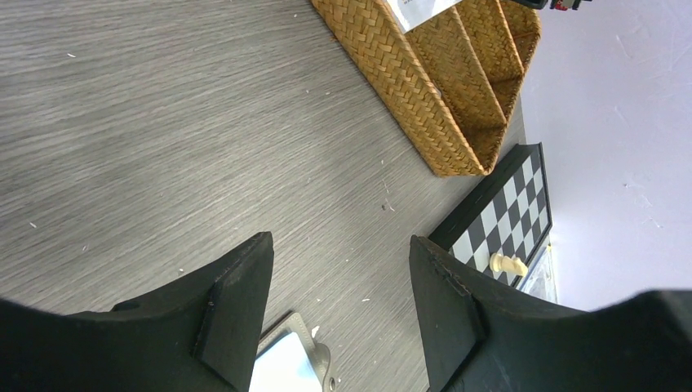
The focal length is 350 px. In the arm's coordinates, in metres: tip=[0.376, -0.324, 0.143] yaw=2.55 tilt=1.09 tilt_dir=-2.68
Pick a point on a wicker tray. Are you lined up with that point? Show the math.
Wicker tray: pixel (428, 108)
Where the gripper would land, going straight down: (215, 225)
Gap right in the picture ≈ 0.175 m
Gap up in the picture ≈ 0.100 m
Picture right, in the arm's axes = (cos(yaw), sin(yaw)) = (cos(2.55), sin(2.55)) = (-0.830, 0.558)
Picture up, in the arm's axes = (-sin(yaw), cos(yaw)) = (-0.558, -0.830)
Move = gap right × picture right + gap up × picture up = 0.175 × (-0.830, 0.558) + 0.100 × (-0.558, -0.830) = (-0.201, 0.015) m
New position = tip + move = (0.376, -0.324) + (-0.201, 0.015) = (0.175, -0.309) m
Length of the move = √((-0.201)² + 0.015²) = 0.202 m
Lined up (within 0.02 m)? 0.202 ≥ 0.02, so no
